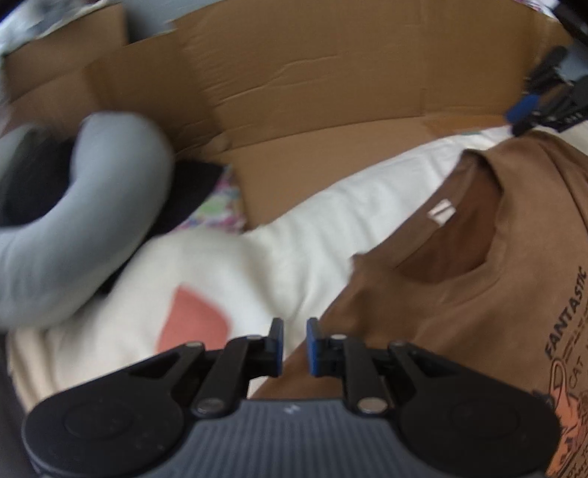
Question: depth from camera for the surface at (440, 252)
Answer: Maybe 0.224 metres.

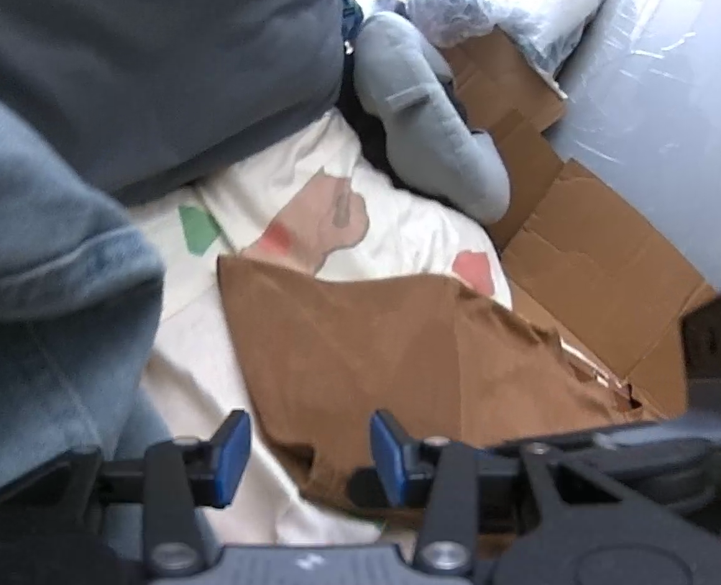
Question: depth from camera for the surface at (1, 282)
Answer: Maybe 0.072 metres.

